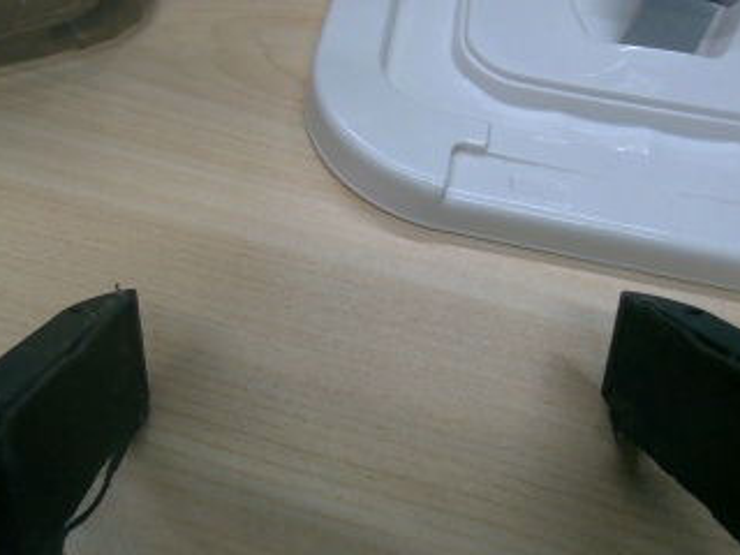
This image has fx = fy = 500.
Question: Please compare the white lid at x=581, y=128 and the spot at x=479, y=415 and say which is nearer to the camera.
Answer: The spot at x=479, y=415.

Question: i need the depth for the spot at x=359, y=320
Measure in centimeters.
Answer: 10.5 centimeters.

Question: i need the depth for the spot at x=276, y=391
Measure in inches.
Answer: 3.8 inches.

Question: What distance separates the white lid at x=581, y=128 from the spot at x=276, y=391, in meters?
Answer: 0.095 meters.

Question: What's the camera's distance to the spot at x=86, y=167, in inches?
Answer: 4.7 inches.

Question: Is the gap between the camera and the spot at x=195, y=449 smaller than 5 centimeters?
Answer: No.

